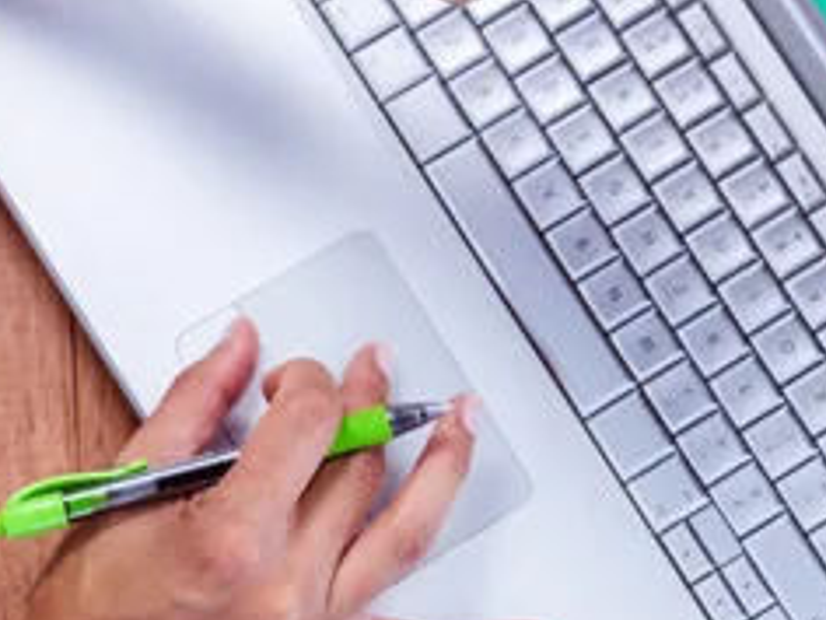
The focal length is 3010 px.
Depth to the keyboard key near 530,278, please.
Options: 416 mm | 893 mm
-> 893 mm
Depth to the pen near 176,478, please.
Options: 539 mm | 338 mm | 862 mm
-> 862 mm
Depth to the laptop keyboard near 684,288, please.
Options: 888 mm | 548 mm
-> 888 mm
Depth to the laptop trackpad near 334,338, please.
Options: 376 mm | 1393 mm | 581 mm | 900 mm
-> 900 mm
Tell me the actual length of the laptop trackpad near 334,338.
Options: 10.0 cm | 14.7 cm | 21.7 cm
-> 10.0 cm
